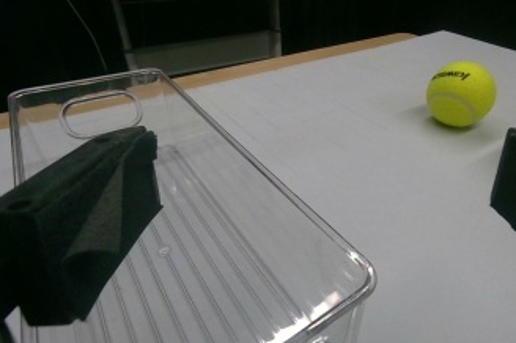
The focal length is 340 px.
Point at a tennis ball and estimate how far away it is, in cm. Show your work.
Location: (461, 92)
Edge pixels: (438, 71), (484, 116)
Size in pixels = √((484 − 438)² + (116 − 71)²) = 64 px
Physical size ≈ 6.3 cm
Depth = focal length × physical size / size in pixels = 340 × 6.3 / 64 = 33.5 cm
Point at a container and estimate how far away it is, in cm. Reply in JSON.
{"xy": [241, 276], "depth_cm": 19.5}
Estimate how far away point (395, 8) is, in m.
1.312
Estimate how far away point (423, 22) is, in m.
1.173
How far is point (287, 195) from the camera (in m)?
0.147
